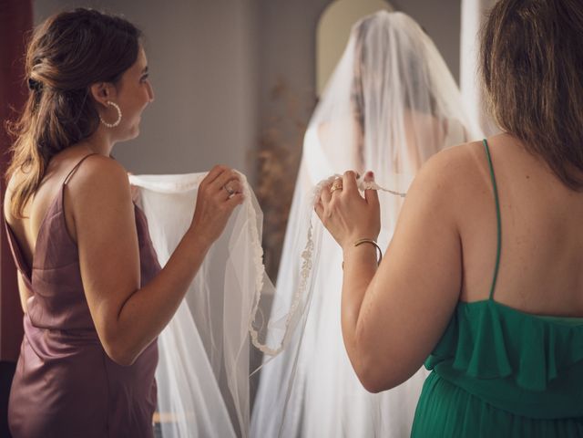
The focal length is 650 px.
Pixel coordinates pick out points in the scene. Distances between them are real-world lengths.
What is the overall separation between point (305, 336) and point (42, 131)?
3.45 feet

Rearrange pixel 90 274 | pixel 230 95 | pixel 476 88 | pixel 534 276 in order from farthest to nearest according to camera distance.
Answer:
pixel 230 95
pixel 476 88
pixel 90 274
pixel 534 276

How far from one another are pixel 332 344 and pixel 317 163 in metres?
0.74

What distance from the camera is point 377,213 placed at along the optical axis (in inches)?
47.8

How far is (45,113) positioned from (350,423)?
4.09ft

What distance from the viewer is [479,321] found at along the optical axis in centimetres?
96

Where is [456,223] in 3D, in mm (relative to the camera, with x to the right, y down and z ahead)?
(242, 6, 950)

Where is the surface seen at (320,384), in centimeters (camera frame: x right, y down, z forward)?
(9, 52, 205)

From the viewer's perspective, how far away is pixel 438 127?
2.41m

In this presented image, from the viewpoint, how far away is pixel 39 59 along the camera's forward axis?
1408 millimetres

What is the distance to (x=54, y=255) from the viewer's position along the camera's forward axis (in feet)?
4.23

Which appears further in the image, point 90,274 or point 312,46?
point 312,46

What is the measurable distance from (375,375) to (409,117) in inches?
60.7

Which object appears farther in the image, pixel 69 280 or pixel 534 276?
pixel 69 280

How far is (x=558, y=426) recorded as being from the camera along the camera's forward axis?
1016 mm

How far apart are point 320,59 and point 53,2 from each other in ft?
7.33

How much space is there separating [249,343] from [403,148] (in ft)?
3.46

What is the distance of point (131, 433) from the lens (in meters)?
1.39

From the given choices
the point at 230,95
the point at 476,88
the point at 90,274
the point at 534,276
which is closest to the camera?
the point at 534,276

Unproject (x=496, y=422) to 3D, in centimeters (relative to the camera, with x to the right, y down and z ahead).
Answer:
(32, 32, 102)

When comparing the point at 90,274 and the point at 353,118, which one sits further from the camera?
the point at 353,118

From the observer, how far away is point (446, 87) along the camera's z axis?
2465 mm

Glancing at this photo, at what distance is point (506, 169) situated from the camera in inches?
37.8
